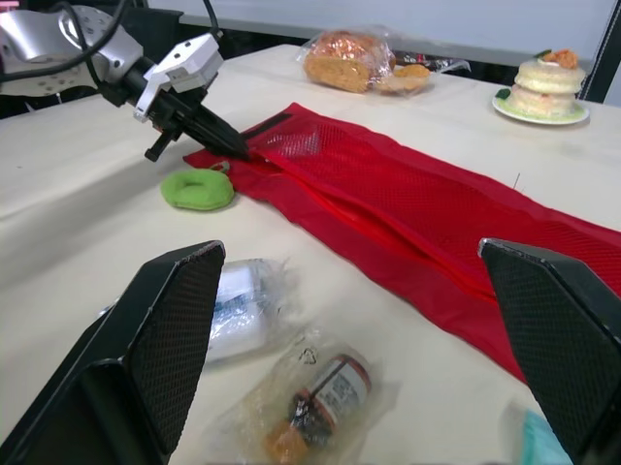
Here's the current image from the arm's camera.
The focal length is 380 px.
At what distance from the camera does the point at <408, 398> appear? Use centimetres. That's 21.4cm.
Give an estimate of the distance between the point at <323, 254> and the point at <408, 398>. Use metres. 0.140m
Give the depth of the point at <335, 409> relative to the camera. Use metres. I'd estimate 0.199m.
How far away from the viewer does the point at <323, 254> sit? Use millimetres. Looks like 323mm.
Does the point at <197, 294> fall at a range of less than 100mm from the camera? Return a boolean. True
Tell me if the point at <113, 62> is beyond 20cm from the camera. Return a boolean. True
